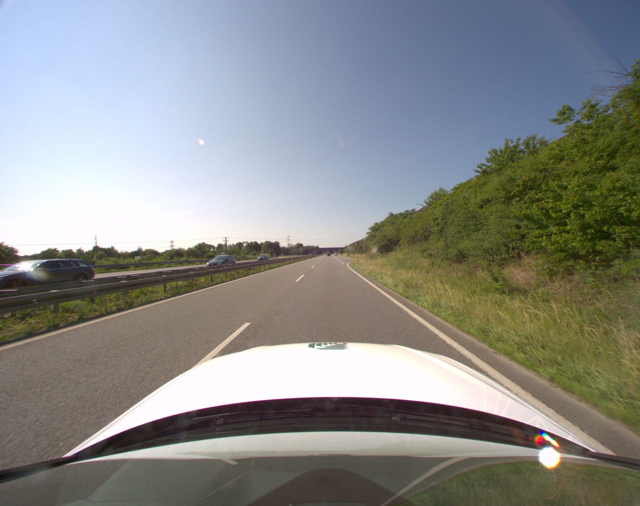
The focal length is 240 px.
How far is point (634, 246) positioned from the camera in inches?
227

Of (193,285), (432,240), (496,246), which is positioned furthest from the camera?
(432,240)

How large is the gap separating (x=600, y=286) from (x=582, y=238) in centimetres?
130

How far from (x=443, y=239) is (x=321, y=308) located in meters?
10.6

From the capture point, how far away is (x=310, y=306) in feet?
22.6

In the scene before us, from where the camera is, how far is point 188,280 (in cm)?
1263

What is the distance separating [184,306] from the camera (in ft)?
23.3

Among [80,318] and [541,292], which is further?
[541,292]

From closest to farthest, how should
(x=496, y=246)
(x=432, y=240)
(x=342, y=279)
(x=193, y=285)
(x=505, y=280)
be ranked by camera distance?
1. (x=505, y=280)
2. (x=496, y=246)
3. (x=193, y=285)
4. (x=342, y=279)
5. (x=432, y=240)

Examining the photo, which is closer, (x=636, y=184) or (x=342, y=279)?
(x=636, y=184)

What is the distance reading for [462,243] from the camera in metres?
11.5

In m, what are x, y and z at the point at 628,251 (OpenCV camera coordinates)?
(7.20, -0.01, 5.67)

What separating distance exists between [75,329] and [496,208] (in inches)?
546

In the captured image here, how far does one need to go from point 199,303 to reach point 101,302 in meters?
3.55

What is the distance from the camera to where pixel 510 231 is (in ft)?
28.2

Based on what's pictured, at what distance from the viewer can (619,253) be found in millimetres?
5616

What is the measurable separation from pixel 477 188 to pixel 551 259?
7.88 metres

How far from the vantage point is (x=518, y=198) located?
30.3ft

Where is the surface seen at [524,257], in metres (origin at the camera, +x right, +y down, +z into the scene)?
(6.93, 0.18, 8.29)

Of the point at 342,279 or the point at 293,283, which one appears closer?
the point at 293,283

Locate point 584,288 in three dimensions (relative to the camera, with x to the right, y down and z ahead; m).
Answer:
(6.39, 0.90, 5.88)

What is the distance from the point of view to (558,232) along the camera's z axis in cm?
721

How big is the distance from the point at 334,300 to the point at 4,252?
2695 cm
